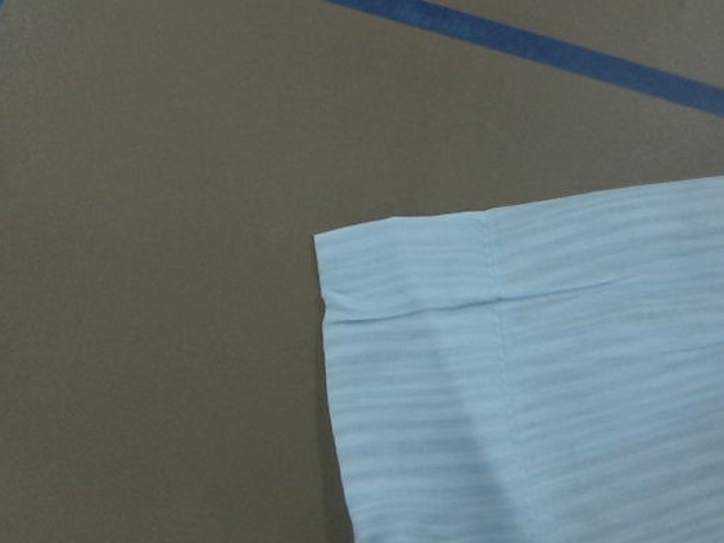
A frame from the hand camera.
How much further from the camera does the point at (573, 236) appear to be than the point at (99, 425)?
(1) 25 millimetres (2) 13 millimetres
(1)
